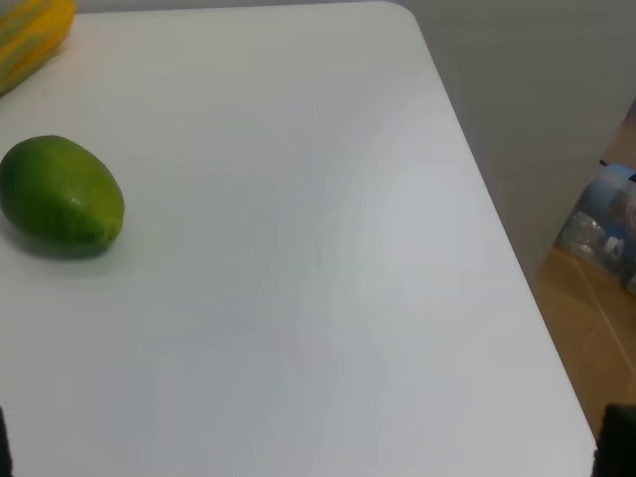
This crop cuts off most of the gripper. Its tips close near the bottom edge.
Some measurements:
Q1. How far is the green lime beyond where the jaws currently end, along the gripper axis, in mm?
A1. 314 mm

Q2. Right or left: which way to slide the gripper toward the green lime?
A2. left

